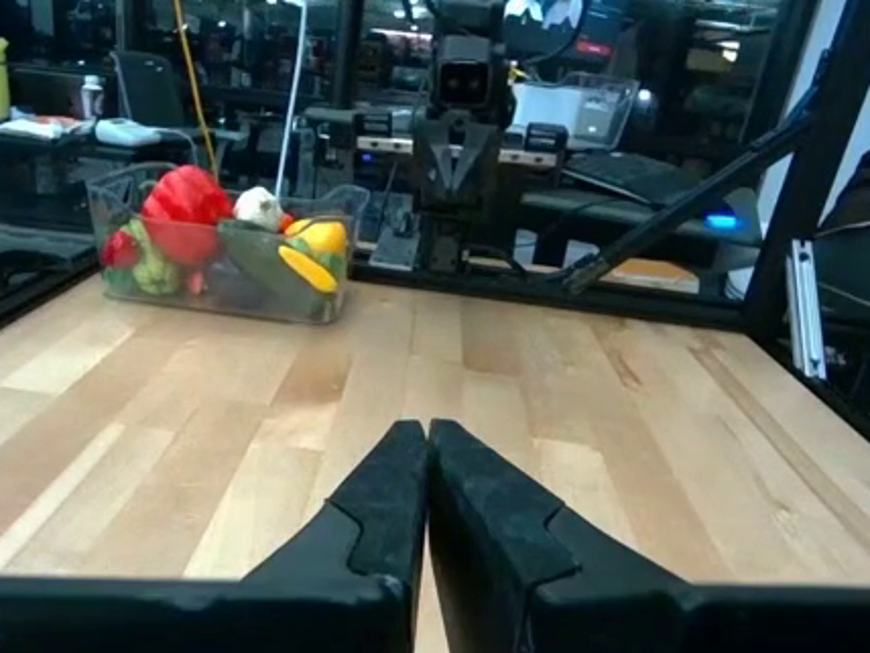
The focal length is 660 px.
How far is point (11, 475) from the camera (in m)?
0.365
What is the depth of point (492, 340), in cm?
62.9
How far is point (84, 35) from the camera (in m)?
3.115
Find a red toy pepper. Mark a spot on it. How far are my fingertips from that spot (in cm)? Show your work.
Where the fingertips would meet: pixel (428, 447), depth ≈ 11.0 cm
Red toy pepper: pixel (188, 200), depth ≈ 60.9 cm
Forward = object depth - fingertip depth = 60.9 - 11.0 = 49.9 cm
Right of the fingertips ≈ -17.7 cm
Down from the fingertips ≈ -14.2 cm
Distance = sqrt(forward^2 + right^2 + down^2) = sqrt(49.9^2 + (-17.7)^2 + (-14.2)^2) = 54.8 cm
